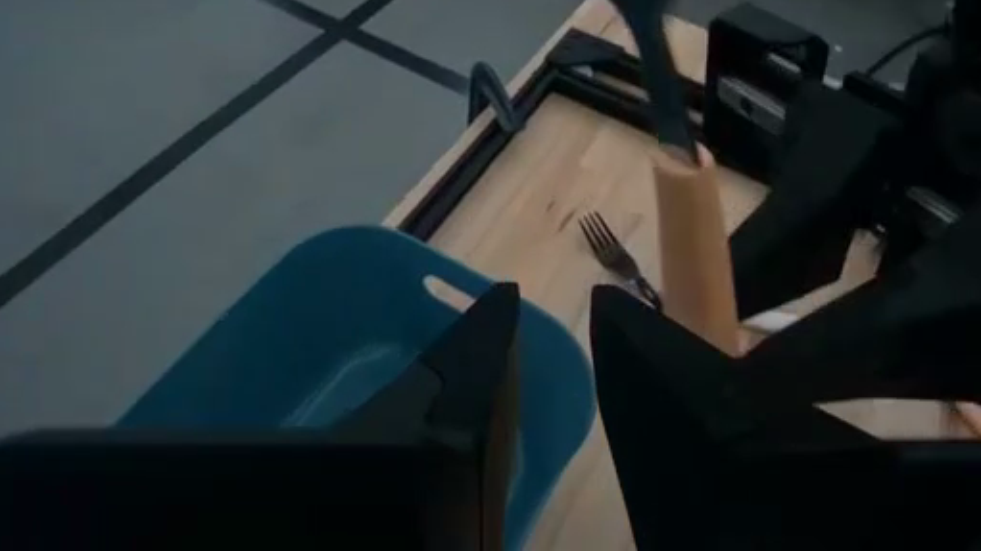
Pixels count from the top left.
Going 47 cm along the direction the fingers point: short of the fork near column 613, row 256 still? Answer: no
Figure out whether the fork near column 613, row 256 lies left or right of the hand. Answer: right
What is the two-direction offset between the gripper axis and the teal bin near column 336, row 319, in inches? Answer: left by 4.7 in and down by 5.5 in
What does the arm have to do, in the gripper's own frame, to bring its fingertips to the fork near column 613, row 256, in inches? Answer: right by 2.8 in, down by 5.7 in and forward by 13.9 in
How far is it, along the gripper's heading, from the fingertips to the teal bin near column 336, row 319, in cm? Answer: ~24.6 cm
